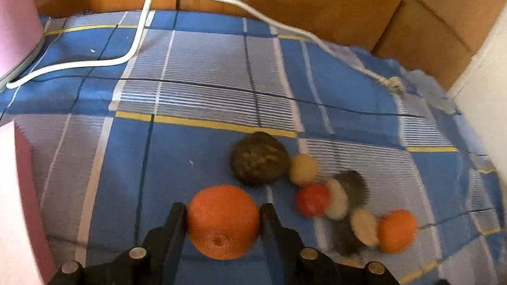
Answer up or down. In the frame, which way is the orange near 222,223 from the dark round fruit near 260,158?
down
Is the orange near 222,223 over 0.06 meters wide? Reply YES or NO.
NO.
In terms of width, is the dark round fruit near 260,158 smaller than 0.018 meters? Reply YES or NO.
NO.
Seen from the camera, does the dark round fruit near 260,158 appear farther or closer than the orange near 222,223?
farther
